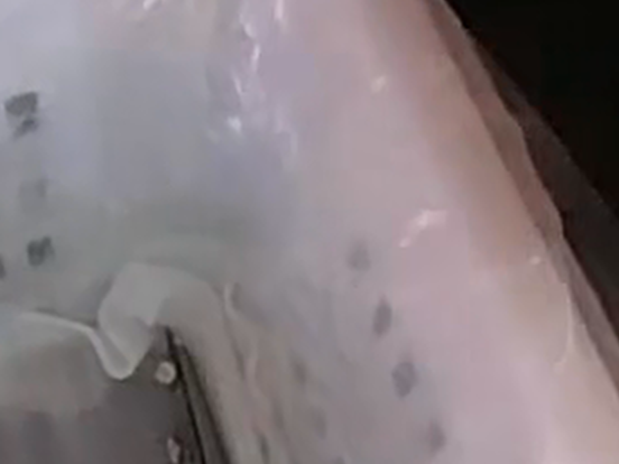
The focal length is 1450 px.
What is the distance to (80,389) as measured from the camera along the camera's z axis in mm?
423

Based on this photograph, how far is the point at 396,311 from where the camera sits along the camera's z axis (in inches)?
11.16

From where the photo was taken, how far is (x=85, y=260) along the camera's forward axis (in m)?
0.379

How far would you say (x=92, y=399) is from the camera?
16.72 inches

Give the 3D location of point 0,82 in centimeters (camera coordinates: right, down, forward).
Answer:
(-6.1, -3.0, 28.2)

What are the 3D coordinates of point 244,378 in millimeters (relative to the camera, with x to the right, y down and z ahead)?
(-18, 42, 411)

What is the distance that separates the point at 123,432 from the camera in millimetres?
427

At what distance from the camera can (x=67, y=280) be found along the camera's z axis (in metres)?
0.385

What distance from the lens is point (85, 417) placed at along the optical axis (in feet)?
1.395

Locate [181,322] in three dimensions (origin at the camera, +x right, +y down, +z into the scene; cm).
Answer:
(-3.8, 2.7, 42.7)

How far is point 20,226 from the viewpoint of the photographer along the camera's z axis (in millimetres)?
346

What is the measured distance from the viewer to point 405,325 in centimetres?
28.1
